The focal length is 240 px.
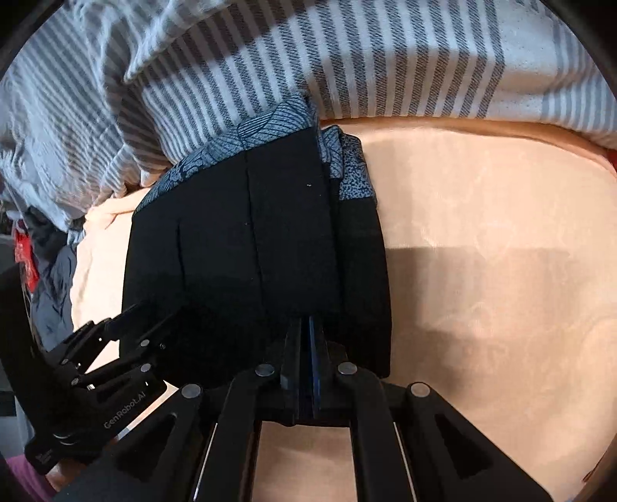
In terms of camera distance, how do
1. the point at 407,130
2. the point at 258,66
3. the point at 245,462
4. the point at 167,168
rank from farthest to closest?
the point at 167,168 → the point at 407,130 → the point at 258,66 → the point at 245,462

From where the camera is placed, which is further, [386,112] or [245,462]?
[386,112]

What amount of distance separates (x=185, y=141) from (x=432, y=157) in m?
0.22

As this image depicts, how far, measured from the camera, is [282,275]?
128 millimetres

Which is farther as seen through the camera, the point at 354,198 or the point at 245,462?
the point at 354,198

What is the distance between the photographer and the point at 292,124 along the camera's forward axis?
132mm

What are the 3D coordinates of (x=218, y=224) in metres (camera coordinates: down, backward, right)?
(-0.026, -0.145, -0.058)

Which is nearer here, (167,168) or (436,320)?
(436,320)

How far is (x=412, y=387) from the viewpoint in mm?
68

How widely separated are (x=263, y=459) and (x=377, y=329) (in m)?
0.16

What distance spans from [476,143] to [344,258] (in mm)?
153

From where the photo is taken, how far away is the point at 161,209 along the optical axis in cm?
17.2

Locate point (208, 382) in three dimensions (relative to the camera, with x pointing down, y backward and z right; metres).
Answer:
(0.084, -0.146, -0.071)

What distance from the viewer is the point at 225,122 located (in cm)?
16.6

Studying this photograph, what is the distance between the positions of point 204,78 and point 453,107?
0.603 feet

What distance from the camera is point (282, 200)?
130mm

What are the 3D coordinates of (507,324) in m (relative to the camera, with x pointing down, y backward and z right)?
(0.039, -0.112, 0.130)

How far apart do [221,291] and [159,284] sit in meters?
0.07

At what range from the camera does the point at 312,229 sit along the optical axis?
0.12 metres

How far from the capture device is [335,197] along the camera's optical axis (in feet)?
0.42

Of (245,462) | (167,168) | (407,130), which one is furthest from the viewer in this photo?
(167,168)

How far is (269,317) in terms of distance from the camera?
0.13 metres

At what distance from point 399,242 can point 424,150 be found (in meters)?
0.08
